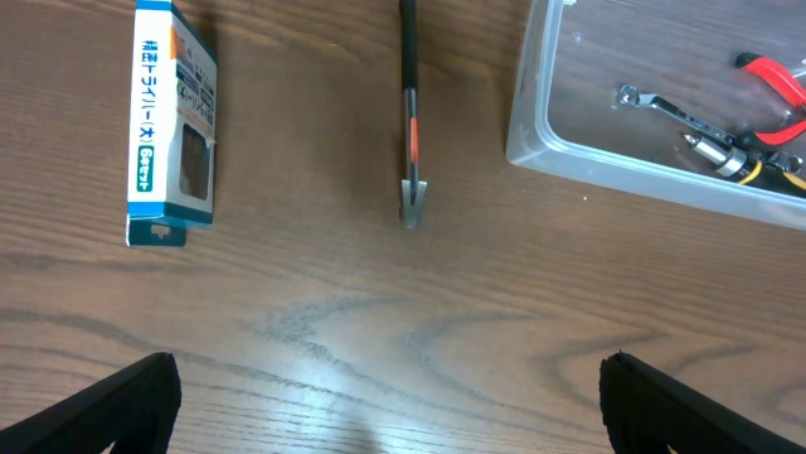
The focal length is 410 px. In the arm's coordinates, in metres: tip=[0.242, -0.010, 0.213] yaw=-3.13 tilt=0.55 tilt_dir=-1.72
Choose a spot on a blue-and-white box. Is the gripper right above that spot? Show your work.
Blue-and-white box: pixel (174, 64)
Where the gripper would land: (376, 296)
Error right in the picture ≈ -0.126 m
Error up in the picture ≈ 0.142 m
Picture right, in the arm's axes = (cos(yaw), sin(yaw)) = (cos(-3.13), sin(-3.13)) = (-1.000, -0.012)
Picture up, in the arm's axes = (-sin(yaw), cos(yaw)) = (0.012, -1.000)
Move = error right * picture right + error up * picture up = -0.126 * (-1.000, -0.012) + 0.142 * (0.012, -1.000) = (0.128, -0.140) m
Goal = tip + move = (0.242, -0.010) + (0.128, -0.140) = (0.370, -0.150) m
Length of the move = sqrt(0.128^2 + (-0.140)^2) = 0.190 m
Lined up (within 0.02 m)? 0.190 >= 0.02, so no
